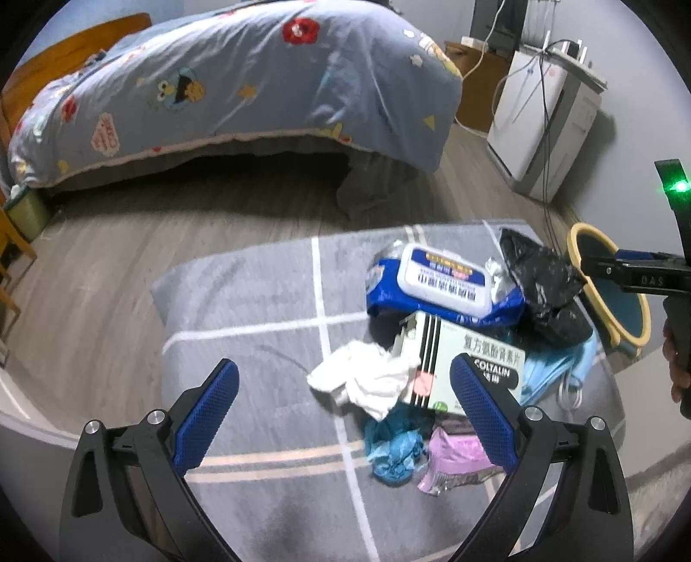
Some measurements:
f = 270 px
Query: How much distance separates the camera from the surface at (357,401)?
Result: 6.6 in
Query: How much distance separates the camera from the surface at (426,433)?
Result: 7.2 in
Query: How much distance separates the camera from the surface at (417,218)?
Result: 27.1 in
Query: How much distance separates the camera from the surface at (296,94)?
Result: 17.4 in
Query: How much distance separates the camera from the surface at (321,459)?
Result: 7.0 in
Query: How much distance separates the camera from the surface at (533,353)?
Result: 8.7 in
